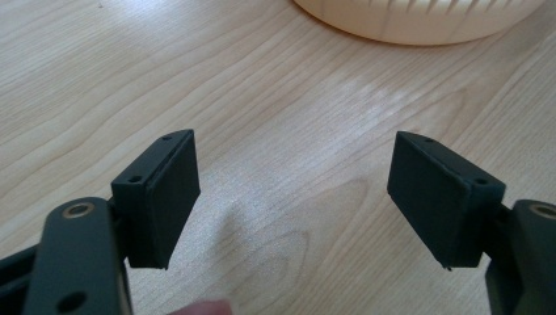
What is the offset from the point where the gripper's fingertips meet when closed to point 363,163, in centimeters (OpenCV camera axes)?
(3.7, 0.7, 2.9)

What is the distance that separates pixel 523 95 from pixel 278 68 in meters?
0.133

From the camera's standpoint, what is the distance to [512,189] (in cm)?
12.8

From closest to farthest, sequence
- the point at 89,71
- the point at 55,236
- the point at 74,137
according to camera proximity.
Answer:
the point at 55,236, the point at 74,137, the point at 89,71

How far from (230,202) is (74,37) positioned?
0.525ft

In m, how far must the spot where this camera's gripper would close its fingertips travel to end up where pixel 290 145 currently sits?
0.036

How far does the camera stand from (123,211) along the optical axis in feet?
0.239

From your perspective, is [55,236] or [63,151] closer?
[55,236]

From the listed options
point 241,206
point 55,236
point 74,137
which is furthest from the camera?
point 74,137

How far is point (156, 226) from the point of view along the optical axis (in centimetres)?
7.5

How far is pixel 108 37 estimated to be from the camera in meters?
0.184

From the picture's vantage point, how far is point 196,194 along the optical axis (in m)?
0.106

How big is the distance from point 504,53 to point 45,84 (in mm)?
271

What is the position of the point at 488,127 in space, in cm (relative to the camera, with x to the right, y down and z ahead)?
(10.7, -1.5, 14.3)

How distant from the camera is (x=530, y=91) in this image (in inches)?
5.98

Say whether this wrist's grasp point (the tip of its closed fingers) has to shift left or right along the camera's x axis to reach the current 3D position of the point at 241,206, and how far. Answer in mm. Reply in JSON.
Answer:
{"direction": "left", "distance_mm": 21}

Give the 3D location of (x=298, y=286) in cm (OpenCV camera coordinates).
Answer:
(0.8, 5.2, 11.4)

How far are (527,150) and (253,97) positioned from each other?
139 mm

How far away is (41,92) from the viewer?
16.6 centimetres

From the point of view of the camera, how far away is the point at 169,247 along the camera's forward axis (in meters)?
0.083

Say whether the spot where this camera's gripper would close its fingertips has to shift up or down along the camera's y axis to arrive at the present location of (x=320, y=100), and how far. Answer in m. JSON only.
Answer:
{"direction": "up", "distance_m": 0.026}

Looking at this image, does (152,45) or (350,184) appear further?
(152,45)

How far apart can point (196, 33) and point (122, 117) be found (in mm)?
72

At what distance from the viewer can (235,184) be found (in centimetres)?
13.5

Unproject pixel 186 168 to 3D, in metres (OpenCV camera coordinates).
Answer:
(-0.031, 0.004, 0.097)

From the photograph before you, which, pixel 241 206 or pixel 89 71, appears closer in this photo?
pixel 241 206

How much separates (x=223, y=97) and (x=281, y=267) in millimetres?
94
